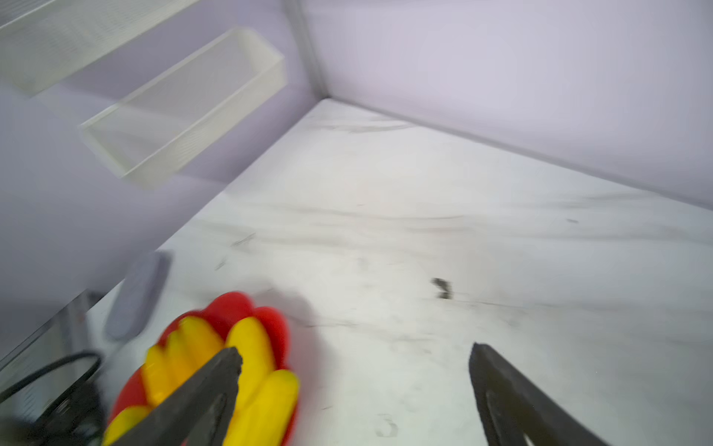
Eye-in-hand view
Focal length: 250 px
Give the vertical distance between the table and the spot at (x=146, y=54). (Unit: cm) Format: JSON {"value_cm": 26.2}
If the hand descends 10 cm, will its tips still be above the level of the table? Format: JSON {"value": true}
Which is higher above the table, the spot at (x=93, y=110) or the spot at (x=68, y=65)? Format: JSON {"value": "spot at (x=68, y=65)"}
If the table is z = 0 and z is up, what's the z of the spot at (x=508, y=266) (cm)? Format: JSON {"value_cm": 0.0}
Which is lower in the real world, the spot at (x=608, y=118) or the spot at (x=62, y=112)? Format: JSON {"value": "spot at (x=608, y=118)"}
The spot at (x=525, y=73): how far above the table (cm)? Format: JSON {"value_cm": 11.1}
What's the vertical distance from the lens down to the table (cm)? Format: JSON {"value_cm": 35.7}
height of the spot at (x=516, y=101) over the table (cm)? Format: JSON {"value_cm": 6.8}
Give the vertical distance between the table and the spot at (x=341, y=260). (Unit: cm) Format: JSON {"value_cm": 0.0}
